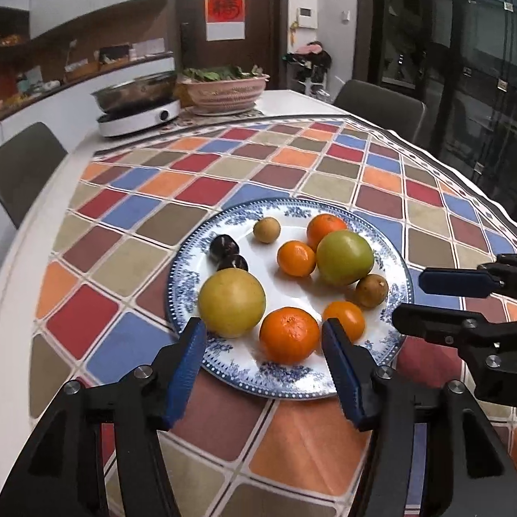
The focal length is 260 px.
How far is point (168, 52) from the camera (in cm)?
132.7
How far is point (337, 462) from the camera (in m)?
0.121
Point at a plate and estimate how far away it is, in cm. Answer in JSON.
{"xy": [237, 361], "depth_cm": 16.4}
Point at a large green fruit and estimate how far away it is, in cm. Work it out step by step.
Location: (230, 301)
Opposite edges: (213, 274), (248, 330)
Size in the image = sqrt((248 - 213)^2 + (330 - 274)^2) = 66 px
Real size: about 4.4 cm
Depth = focal length * real size / size in the image = 260 * 4.4 / 66 = 17.3 cm
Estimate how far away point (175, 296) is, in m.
0.198
